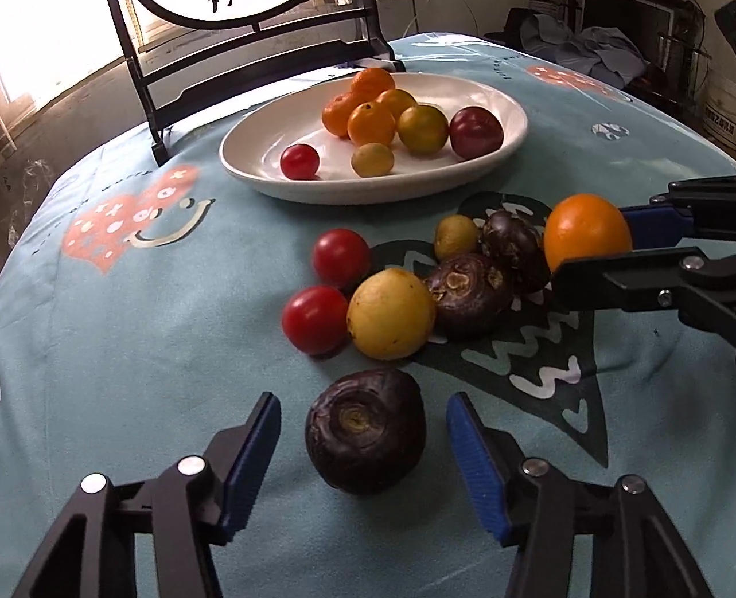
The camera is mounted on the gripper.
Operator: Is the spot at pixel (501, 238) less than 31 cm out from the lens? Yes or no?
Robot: Yes
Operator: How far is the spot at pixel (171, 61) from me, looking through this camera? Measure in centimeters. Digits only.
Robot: 73.2
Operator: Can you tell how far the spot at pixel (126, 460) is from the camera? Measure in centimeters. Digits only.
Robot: 12.6
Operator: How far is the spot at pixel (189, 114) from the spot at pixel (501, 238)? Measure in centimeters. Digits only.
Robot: 44.3
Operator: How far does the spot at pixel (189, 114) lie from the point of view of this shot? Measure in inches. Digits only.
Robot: 15.2
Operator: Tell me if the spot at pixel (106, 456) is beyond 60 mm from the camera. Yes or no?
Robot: Yes
